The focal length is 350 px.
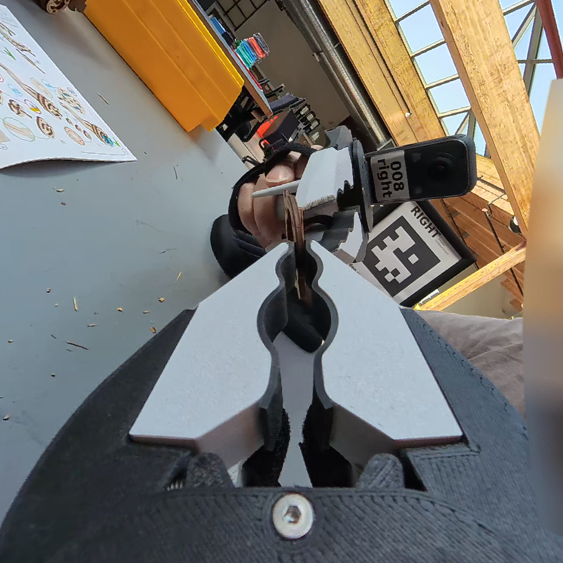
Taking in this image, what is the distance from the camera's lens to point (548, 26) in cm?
361.6

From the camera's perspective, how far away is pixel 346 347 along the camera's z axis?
0.271 feet

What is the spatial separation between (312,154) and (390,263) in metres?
0.72

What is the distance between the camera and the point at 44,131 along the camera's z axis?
0.22 m

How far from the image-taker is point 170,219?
1.005ft

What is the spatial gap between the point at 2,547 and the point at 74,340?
0.12m

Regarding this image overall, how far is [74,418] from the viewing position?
0.236 ft

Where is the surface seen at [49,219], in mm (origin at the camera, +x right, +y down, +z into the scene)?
(-120, -33, 190)

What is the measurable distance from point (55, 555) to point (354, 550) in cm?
4.0

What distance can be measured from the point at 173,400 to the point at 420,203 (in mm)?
853

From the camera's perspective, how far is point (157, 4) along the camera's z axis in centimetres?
42.3

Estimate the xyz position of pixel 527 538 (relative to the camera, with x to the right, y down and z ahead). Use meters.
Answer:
(0.037, 0.038, 0.049)

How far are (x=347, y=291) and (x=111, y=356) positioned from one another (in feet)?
0.41

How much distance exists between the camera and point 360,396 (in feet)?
0.23

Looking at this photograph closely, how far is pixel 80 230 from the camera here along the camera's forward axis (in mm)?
205

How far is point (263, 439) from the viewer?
0.258 ft

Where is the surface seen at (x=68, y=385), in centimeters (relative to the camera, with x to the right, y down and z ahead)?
(-8.4, 4.1, 14.6)
